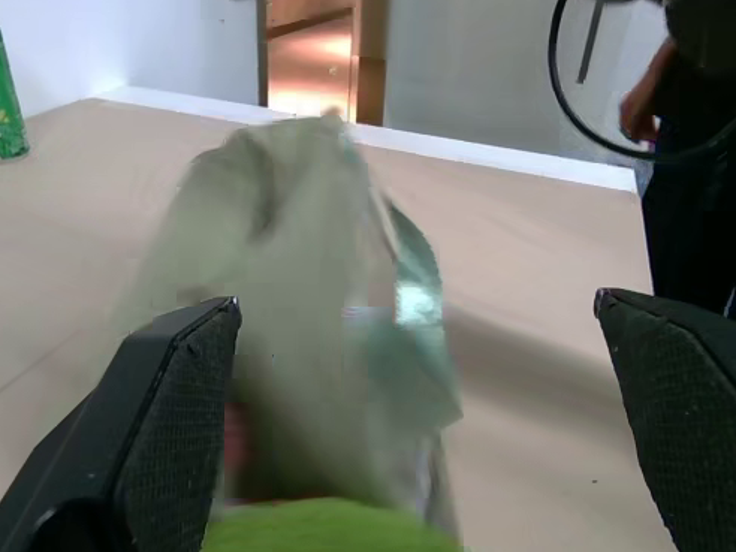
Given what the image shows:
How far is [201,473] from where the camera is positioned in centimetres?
7.9

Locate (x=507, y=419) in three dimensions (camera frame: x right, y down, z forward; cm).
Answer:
(8.4, 8.7, 35.3)

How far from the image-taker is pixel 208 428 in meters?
0.084

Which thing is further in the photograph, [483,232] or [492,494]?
[483,232]

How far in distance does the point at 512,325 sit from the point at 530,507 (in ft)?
0.540

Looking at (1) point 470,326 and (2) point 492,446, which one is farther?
(1) point 470,326

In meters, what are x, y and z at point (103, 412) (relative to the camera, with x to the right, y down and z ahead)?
(-0.030, 0.015, 0.066)

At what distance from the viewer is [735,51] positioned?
11.31 inches

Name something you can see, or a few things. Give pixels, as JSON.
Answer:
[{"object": "person", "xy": [645, 97]}]

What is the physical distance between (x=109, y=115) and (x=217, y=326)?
2.646 ft

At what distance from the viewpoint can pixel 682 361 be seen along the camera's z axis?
0.075 metres

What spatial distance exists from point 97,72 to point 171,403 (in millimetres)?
923

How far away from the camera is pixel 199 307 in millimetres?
96

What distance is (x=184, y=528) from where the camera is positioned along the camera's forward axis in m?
0.072

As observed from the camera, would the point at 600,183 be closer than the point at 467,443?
No

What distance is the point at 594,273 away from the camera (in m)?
0.523

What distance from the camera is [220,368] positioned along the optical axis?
93mm
